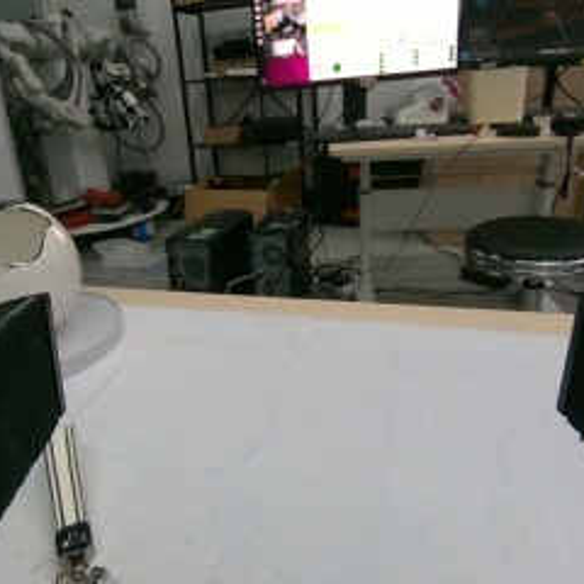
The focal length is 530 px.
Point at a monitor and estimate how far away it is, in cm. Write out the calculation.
Position in the image: (329, 42)
Edges: (259, 43), (456, 43)
Size in pixels = 456 - 259 = 197 px
Real size ≈ 58.3 cm
Distance = focal length × real size / size in pixels = 530 × 58.3 / 197 = 156.8 cm
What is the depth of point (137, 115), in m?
2.963
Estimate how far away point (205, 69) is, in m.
3.225
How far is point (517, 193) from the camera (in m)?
1.817
